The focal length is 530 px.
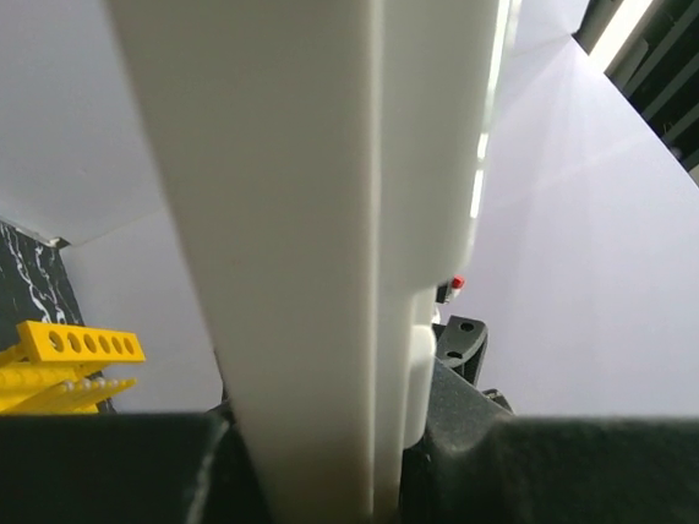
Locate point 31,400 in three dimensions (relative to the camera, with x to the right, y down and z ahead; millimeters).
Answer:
(-299, 131, 511)

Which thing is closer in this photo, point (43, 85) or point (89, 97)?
point (43, 85)

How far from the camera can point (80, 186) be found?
0.751 metres

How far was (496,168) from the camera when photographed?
85.8 cm

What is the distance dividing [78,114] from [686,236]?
0.880 m

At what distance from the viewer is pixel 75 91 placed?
60.6 centimetres

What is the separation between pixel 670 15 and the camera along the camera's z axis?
2202 mm

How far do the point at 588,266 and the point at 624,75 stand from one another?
2.134 meters

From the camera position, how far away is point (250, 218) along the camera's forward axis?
0.045 meters

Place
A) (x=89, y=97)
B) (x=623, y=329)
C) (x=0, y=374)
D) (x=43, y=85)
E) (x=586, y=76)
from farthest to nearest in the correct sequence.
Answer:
(x=586, y=76), (x=623, y=329), (x=89, y=97), (x=43, y=85), (x=0, y=374)

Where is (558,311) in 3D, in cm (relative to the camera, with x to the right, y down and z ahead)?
(32.1, 7.6, 79.2)

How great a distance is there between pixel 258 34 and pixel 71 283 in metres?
0.899

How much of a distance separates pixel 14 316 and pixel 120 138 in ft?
0.836

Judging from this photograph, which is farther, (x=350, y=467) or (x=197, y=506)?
(x=350, y=467)

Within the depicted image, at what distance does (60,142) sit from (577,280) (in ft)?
2.435

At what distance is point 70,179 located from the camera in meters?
0.728

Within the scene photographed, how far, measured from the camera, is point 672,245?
2.639 feet

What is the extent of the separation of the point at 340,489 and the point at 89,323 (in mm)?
845

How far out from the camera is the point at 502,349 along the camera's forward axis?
784 mm

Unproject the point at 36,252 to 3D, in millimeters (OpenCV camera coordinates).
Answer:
(-433, -13, 751)

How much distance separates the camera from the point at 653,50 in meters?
2.332

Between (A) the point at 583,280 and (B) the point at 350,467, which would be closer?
(B) the point at 350,467

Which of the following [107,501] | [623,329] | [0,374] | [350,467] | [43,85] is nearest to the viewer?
[107,501]
